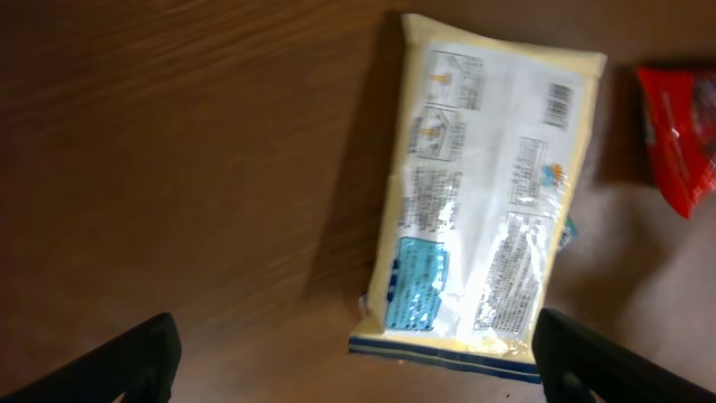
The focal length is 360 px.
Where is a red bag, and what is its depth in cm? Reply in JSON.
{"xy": [679, 90], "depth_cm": 25.6}
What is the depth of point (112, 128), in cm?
22.3
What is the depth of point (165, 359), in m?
0.088
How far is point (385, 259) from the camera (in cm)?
22.7
